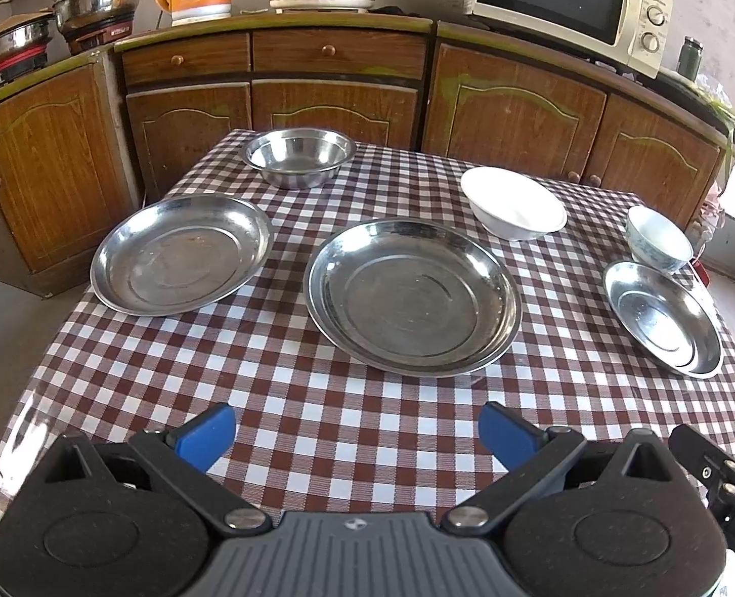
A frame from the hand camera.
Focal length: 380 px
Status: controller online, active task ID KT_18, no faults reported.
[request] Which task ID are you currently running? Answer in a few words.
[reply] KT_18
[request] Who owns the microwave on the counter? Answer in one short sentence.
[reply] I can't tell from the image who owns the microwave.
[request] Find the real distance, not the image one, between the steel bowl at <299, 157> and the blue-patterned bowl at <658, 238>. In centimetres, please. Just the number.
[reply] 62.1
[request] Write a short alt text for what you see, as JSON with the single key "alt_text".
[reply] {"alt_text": "Metal dishes and bowls on a checked tablecloth in a kitchen with wooden cabinets"}
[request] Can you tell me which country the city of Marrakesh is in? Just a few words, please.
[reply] Morocco
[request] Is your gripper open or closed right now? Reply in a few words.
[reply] It is open.
